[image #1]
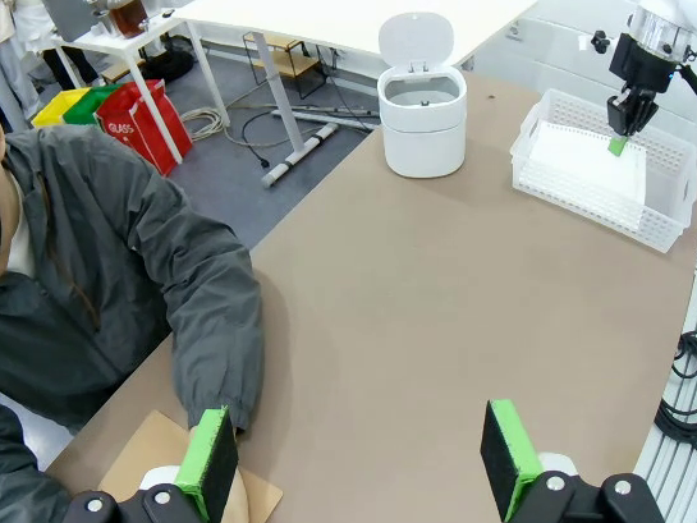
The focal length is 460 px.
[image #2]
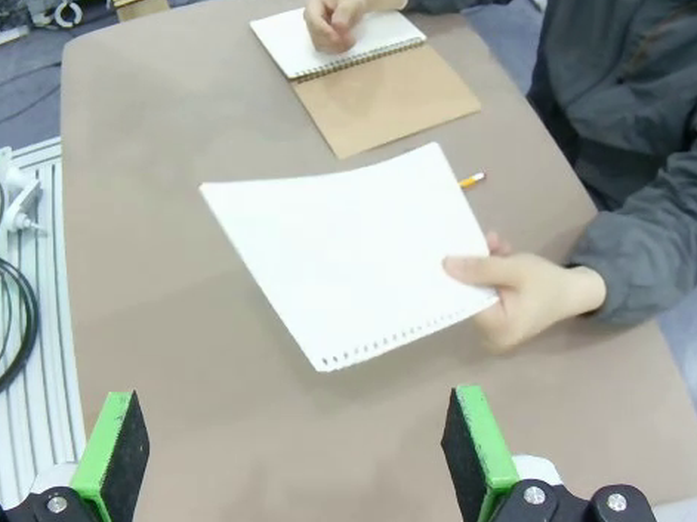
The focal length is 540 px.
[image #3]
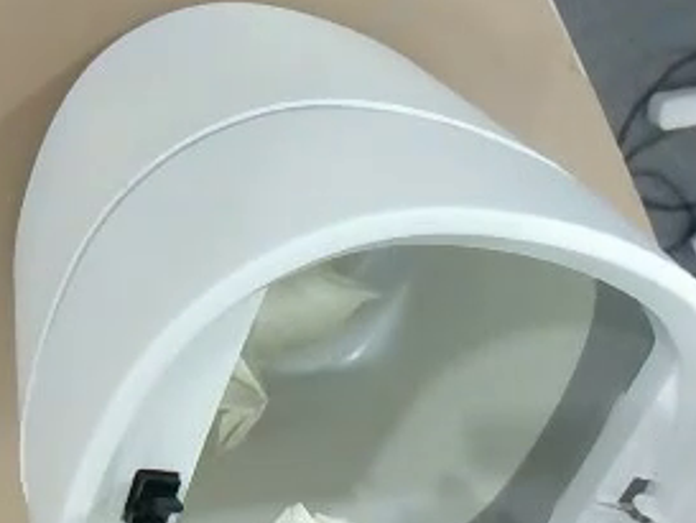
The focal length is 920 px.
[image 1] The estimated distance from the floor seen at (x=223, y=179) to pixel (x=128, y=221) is 175.6 centimetres.
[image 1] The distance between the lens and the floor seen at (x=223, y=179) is 224.4 centimetres.
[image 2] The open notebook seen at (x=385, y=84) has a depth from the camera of 66.3 centimetres.
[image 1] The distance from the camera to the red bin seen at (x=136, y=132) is 207.8 centimetres.
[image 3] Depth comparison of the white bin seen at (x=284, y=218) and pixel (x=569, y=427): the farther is pixel (x=569, y=427).
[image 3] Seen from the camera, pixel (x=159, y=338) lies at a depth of 12.4 centimetres.
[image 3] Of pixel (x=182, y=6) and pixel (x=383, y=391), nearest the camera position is pixel (x=182, y=6).
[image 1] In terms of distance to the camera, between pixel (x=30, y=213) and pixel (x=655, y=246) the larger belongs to pixel (x=655, y=246).
